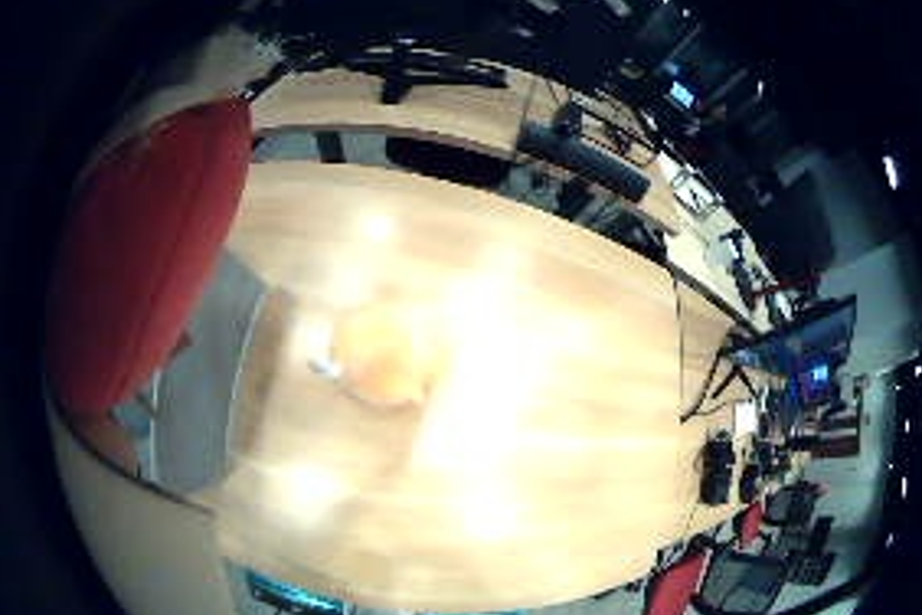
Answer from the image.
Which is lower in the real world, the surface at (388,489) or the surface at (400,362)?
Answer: the surface at (388,489)
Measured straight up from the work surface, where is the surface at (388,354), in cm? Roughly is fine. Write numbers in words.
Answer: ten centimetres
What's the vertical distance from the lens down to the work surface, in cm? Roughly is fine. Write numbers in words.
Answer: thirty-five centimetres
